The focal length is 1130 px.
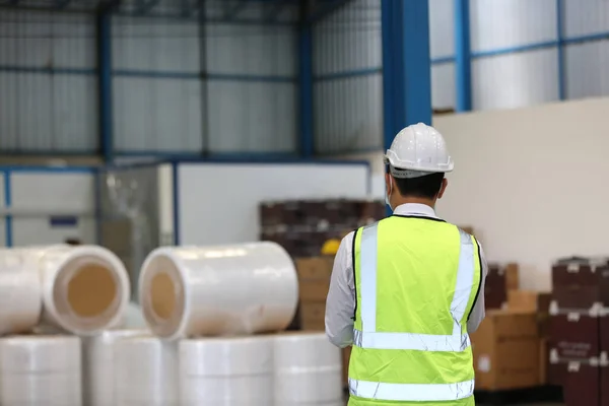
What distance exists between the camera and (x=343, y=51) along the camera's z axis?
23.5 m

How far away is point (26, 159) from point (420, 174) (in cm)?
1943

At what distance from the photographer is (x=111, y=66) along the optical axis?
22.9m

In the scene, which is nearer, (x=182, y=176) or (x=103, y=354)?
(x=103, y=354)

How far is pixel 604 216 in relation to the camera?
1038cm

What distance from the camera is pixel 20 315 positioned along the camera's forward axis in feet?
25.4

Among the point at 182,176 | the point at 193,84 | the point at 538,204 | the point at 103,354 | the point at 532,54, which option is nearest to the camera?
the point at 103,354

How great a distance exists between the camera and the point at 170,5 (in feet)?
77.3

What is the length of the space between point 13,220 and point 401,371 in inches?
491

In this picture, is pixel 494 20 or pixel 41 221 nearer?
pixel 41 221

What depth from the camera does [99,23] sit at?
75.4 ft

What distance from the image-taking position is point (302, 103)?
2439 cm

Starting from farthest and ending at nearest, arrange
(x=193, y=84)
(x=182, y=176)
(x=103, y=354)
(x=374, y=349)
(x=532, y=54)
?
(x=193, y=84) > (x=532, y=54) > (x=182, y=176) > (x=103, y=354) > (x=374, y=349)

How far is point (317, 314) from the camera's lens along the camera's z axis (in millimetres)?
10867

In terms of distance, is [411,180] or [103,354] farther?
[103,354]

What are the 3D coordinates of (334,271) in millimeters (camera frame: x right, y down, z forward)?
(90, 205, 3369)

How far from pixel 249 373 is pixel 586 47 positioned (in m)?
13.3

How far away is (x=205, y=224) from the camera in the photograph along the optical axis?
14.0 m

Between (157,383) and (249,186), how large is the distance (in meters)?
7.32

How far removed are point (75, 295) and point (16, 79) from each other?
49.5 feet

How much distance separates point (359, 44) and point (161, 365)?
1666cm

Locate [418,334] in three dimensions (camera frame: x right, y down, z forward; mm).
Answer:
(336, 387, 3318)

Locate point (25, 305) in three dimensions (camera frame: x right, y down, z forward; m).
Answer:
(-1.91, 0.70, 7.71)
